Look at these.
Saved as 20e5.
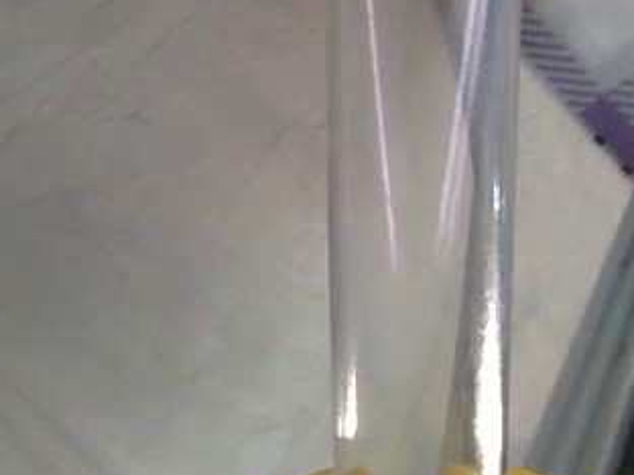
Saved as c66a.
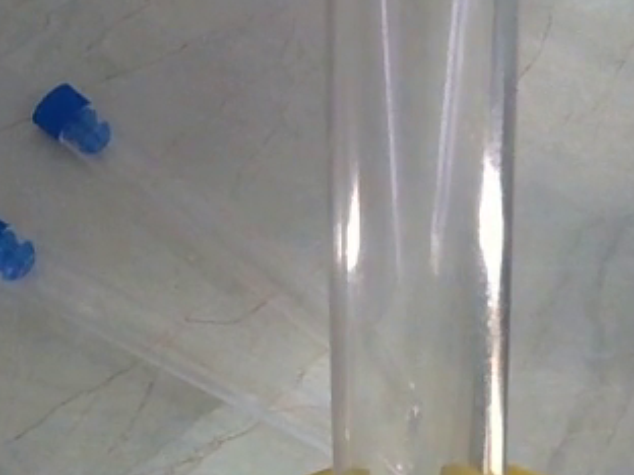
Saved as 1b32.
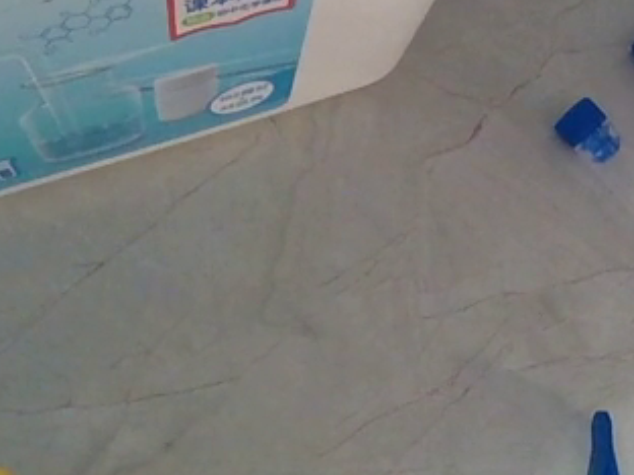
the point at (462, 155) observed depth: 25.9 centimeters
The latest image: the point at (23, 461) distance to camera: 21.7 centimeters
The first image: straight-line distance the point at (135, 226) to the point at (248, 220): 4.9 centimeters
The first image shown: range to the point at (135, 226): 30.5 centimeters
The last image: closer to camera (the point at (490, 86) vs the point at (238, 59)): The point at (238, 59)
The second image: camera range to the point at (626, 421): 27.8 centimeters
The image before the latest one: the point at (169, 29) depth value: 28.5 centimeters
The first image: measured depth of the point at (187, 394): 28.7 centimeters
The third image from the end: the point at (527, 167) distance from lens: 45.9 centimeters
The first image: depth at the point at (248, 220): 33.4 centimeters
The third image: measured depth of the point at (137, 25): 16.7 centimeters
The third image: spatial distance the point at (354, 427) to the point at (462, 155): 9.4 centimeters
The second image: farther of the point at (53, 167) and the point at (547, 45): The point at (547, 45)
